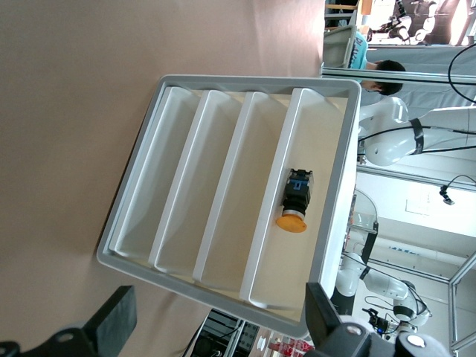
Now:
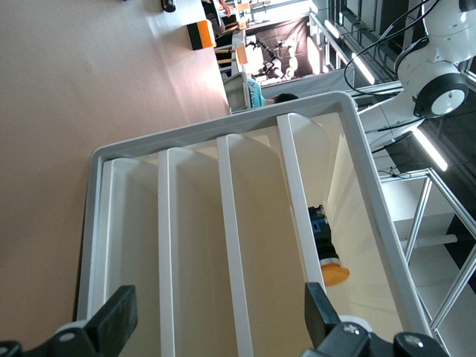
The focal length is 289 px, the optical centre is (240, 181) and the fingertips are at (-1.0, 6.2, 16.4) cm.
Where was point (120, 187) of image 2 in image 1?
[174, 108]
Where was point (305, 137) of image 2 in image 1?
[315, 112]
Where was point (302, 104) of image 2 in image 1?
[320, 83]
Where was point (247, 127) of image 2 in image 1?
[273, 90]
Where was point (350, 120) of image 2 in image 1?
[350, 109]
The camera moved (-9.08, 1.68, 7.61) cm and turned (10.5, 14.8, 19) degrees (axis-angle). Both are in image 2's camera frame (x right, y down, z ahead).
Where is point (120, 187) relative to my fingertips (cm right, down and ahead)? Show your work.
Match in image 1: (174, 108)
Lens distortion: small
Without the rotation = (174, 108) rotated by (-10.5, -14.8, -19) degrees = (78, 197)
Parallax in x = 78 − 120 = -42 px
Pixels from centre = 78 − 240 = -162 px
Depth = (focal length × move right − pixels from centre × move ahead) / parallax = (289 × (-9.08) − (-162) × 7.61) / (-42) = (-2624.12 − (-1232.82)) / (-42) = -1391.3 / (-42) = 33.1 cm
Right of the camera = (x − centre x) × depth / focal length = (120 − 240) × 33.1 / 289 = -13.7 cm
Down from the camera = (y − centre y) × depth / focal length = (187 − 181) × 33.1 / 289 = 0.7 cm
Offset = (right, down, depth) − fingertips = (-13.7, 0.7, 33.1) − (-1.0, 6.2, 16.4) = (-12.7, -5.5, 16.7) cm
If I closed now, would that point be between the fingertips? no
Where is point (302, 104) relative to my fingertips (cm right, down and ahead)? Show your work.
Match in image 1: (320, 83)
Lens distortion: small
Without the rotation = (320, 83) rotated by (-10.5, -14.8, -19) degrees = (218, 133)
Parallax in x = 218 − 302 = -84 px
Pixels from centre = 218 − 240 = -22 px
Depth = (focal length × move right − pixels from centre × move ahead) / parallax = (289 × (-9.08) − (-22) × 7.61) / (-84) = (-2624.12 − (-167.42)) / (-84) = -2456.7 / (-84) = 29.2 cm
Right of the camera = (x − centre x) × depth / focal length = (302 − 240) × 29.2 / 289 = 6.3 cm
Down from the camera = (y − centre y) × depth / focal length = (104 − 181) × 29.2 / 289 = -7.8 cm
Offset = (right, down, depth) − fingertips = (6.3, -7.8, 29.2) − (-1.0, 6.2, 16.4) = (7.3, -14.0, 12.8) cm
If I closed now, would that point be between the fingertips? no
